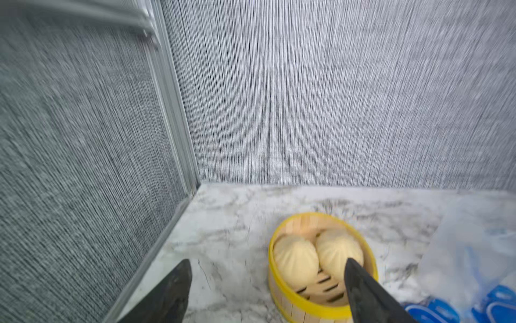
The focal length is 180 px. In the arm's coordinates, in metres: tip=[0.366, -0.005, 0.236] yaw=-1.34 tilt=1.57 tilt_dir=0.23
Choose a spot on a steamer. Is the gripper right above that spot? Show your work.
Steamer: at (315, 216)
Where the gripper would land: below the picture
Error right in the picture: about 0.096 m
Error up in the picture: about 0.197 m
Picture right, in the arm's axes = (cos(yaw), sin(yaw)) = (cos(-1.34), sin(-1.34)) = (0.229, -0.973)
Picture up, in the arm's axes = (-sin(yaw), cos(yaw)) = (0.973, 0.229)
Move = error right * picture right + error up * picture up = 0.096 * (0.229, -0.973) + 0.197 * (0.973, 0.229) = (0.214, -0.048) m
New position = tip + move = (0.366, -0.005) + (0.214, -0.048) = (0.580, -0.053) m
Distance to move = sqrt(0.214^2 + (-0.048)^2) = 0.219 m
Lined up (within 0.02 m)? 0.219 >= 0.02, so no
